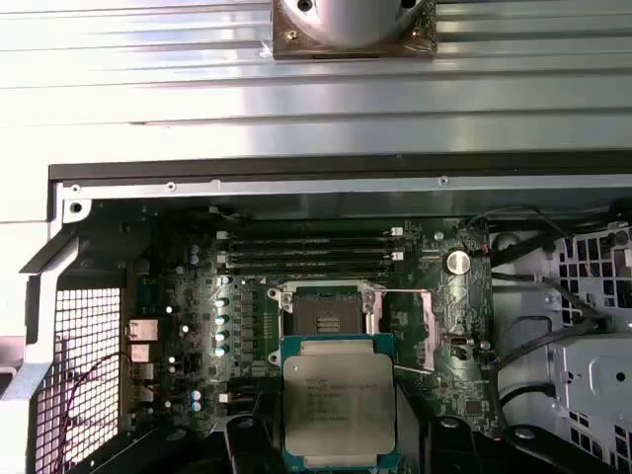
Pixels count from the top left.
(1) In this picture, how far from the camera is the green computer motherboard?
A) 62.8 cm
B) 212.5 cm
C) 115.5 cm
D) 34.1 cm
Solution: D
